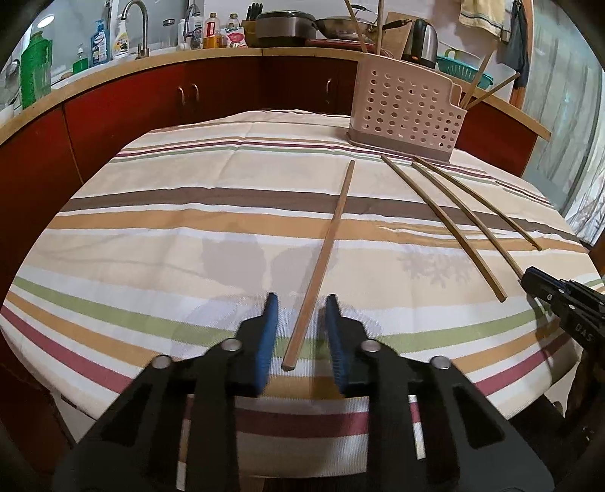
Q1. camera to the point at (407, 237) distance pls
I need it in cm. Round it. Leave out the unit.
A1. 18

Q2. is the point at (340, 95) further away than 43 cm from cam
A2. Yes.

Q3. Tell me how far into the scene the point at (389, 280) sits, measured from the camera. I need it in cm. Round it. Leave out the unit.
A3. 15

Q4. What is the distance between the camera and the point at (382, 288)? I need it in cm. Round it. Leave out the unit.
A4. 15

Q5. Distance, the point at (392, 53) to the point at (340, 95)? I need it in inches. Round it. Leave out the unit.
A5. 21

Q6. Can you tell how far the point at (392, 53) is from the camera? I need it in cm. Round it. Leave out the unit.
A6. 82

